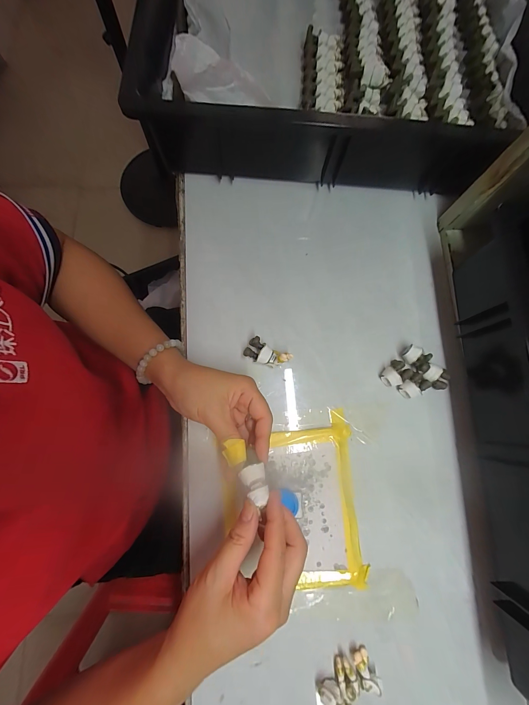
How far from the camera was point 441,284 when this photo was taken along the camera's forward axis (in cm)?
34.2

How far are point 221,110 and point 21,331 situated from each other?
271mm

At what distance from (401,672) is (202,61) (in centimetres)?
60.4

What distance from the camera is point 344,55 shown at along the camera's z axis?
1.105 ft

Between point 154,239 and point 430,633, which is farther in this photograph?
point 154,239

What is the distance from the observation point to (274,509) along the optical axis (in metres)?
0.22

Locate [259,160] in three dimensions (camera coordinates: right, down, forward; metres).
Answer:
(-0.006, -0.238, 0.347)

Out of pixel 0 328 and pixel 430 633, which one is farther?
pixel 430 633

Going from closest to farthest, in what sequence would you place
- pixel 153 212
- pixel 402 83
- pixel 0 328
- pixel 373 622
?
pixel 0 328
pixel 373 622
pixel 402 83
pixel 153 212

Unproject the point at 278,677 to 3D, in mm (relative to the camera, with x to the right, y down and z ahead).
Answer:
(13, 305, 264)

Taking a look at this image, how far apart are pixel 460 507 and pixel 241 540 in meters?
0.24

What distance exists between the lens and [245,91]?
28.4 centimetres

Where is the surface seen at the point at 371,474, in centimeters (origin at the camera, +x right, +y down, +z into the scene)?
(11.6, 13.1, 30.4)

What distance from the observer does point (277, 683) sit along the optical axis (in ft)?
0.86

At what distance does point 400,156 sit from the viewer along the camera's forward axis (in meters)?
0.33

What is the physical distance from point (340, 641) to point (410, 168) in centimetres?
51.7

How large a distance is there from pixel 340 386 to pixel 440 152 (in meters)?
0.29

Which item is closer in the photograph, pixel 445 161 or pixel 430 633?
pixel 430 633

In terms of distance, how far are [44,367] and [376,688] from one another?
1.294 ft

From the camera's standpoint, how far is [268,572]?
19.8 centimetres

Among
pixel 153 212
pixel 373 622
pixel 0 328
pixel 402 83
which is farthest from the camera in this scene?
pixel 153 212

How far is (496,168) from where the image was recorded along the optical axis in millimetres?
278

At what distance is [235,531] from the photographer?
215 mm
